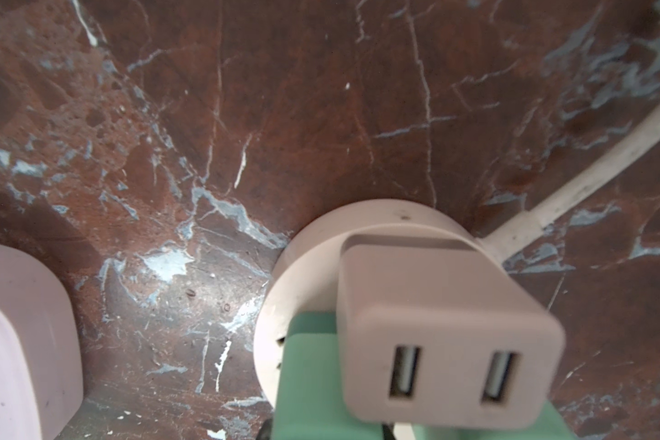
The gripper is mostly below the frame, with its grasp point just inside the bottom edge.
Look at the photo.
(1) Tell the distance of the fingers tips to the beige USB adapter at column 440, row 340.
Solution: 2.2 inches.
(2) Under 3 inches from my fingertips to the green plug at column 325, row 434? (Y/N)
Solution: Y.
